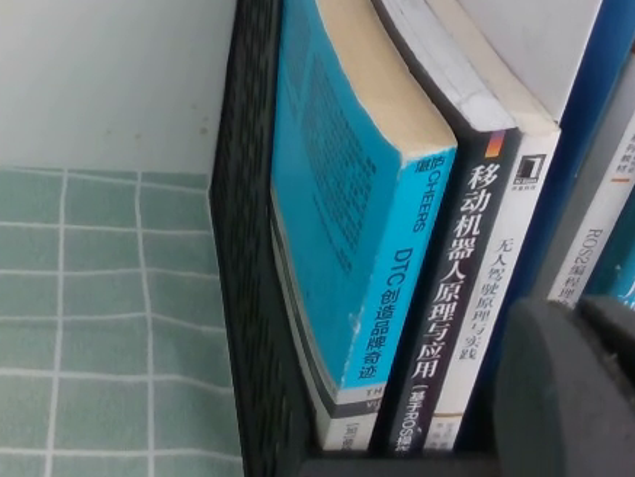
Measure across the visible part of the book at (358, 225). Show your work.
Real span ≈ 17.6 cm
Edges: (344, 448), (373, 10)
Span in the image = √((373 − 344)² + (448 − 10)²) = 439 px
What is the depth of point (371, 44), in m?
0.318
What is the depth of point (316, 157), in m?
0.344
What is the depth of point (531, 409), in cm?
10.0
